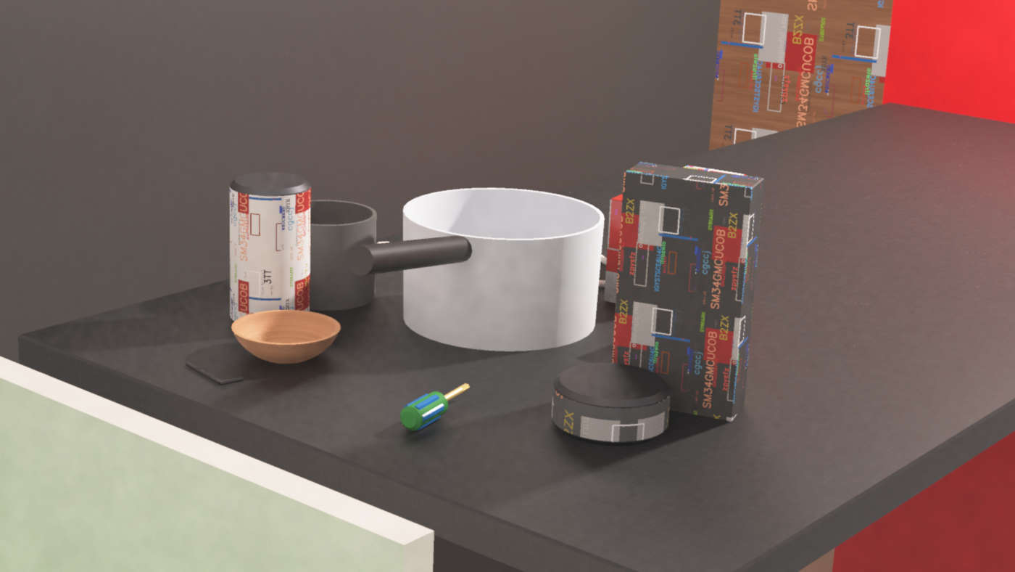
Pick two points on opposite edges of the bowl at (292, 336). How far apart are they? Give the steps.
Real size ≈ 7.7 cm
Edge pixels: (235, 336), (336, 336)
Size in pixels = 336 − 235 = 101 px
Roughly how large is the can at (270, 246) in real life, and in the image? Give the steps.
Real size ≈ 11.4 cm
Edge pixels: (270, 172), (270, 310)
Size in pixels = 310 − 172 = 138 px
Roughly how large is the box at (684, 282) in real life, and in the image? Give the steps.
Real size ≈ 18.2 cm
Edge pixels: (673, 411), (694, 169)
Size in pixels = √((694 − 673)² + (411 − 169)²) = 243 px
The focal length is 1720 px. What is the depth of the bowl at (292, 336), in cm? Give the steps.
Distance = focal length × real size ÷ size in pixels = 1720 × 7.7 ÷ 101 = 131.1 cm
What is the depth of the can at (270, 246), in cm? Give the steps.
Distance = focal length × real size ÷ size in pixels = 1720 × 11.4 ÷ 138 = 142.1 cm
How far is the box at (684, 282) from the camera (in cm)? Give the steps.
Distance = focal length × real size ÷ size in pixels = 1720 × 18.2 ÷ 243 = 128.8 cm
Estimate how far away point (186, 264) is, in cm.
194.7
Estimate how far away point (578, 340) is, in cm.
143.8
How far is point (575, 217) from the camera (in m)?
1.510
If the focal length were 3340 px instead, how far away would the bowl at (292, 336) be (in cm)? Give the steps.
Distance = focal length × real size ÷ size in pixels = 3340 × 7.7 ÷ 101 = 254.6 cm
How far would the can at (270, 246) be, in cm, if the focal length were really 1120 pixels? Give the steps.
Distance = focal length × real size ÷ size in pixels = 1120 × 11.4 ÷ 138 = 92.5 cm
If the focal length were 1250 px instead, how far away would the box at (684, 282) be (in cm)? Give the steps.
Distance = focal length × real size ÷ size in pixels = 1250 × 18.2 ÷ 243 = 93.6 cm
